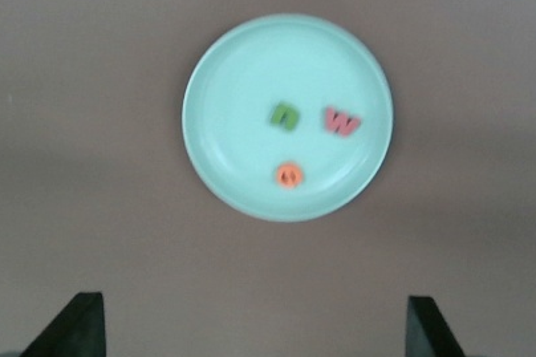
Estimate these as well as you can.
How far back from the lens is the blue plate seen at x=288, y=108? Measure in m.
about 0.502 m
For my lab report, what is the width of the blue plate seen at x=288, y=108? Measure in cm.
about 19.8 cm
